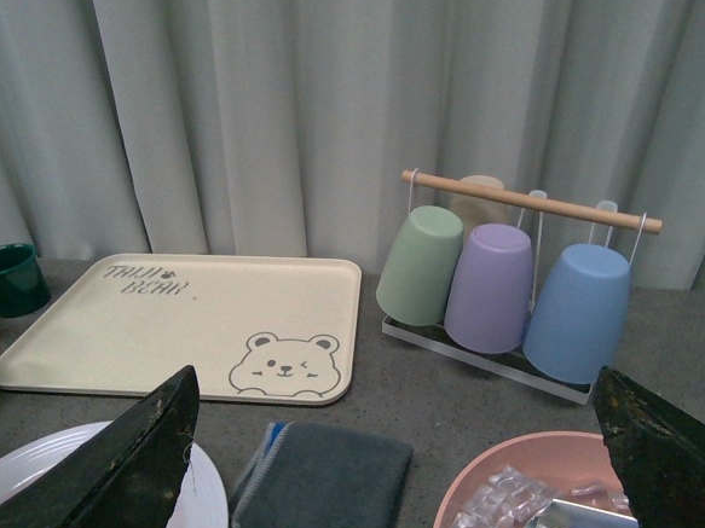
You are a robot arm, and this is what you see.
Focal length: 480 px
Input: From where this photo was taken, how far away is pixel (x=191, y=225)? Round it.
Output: 0.68 m.
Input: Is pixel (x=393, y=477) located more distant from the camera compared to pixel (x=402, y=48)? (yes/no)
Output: No.
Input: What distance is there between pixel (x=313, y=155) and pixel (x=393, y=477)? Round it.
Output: 0.41 m.
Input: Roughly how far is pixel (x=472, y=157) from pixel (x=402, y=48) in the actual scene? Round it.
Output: 0.17 m.
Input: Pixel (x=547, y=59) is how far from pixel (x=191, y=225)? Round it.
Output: 0.50 m.
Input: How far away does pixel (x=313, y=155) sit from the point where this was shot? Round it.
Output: 0.63 m.
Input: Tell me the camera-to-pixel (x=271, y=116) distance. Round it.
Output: 0.58 m.
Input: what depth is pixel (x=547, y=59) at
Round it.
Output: 0.55 m.
